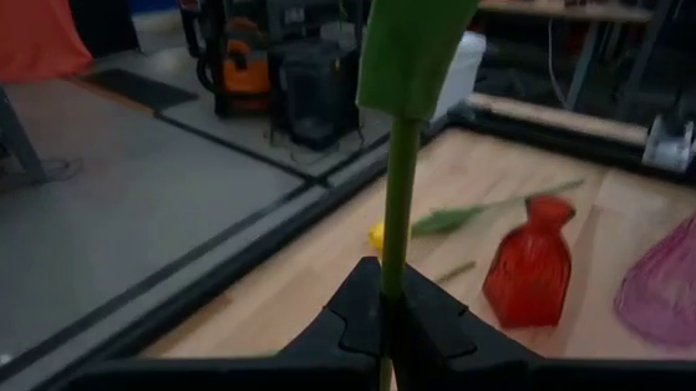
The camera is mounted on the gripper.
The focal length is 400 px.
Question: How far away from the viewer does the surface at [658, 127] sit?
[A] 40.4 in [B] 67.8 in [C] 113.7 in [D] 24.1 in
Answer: [D]

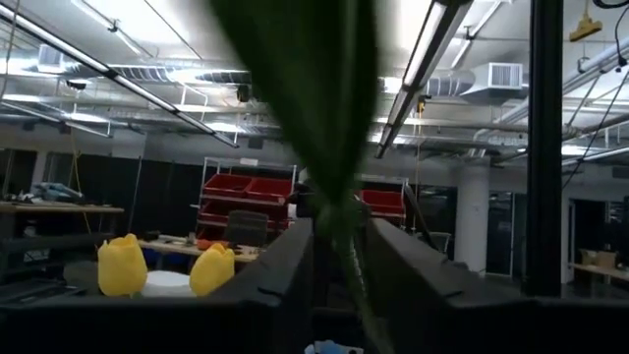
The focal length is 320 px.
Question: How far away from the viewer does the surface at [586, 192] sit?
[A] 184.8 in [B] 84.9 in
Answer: [A]

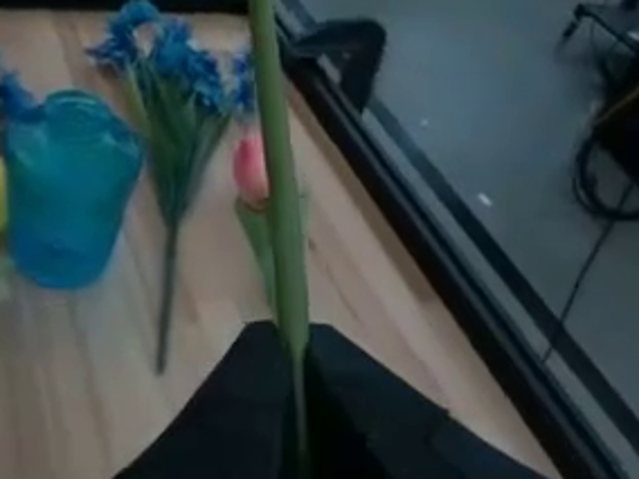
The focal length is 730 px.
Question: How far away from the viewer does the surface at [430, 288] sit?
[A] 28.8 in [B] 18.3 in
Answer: [B]

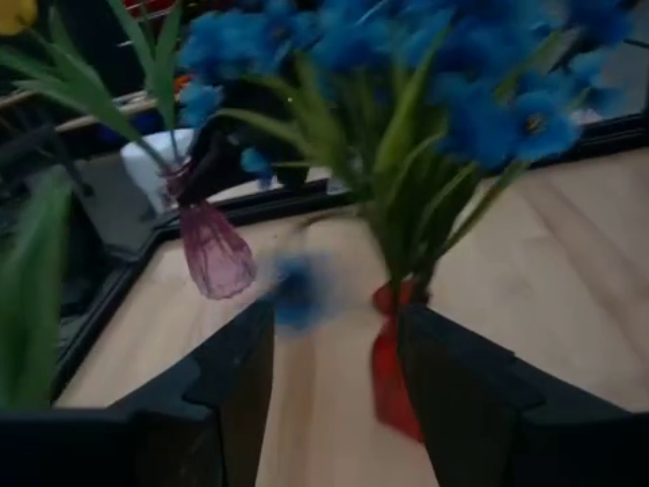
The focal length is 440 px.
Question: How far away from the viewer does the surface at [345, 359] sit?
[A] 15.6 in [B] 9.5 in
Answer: [A]

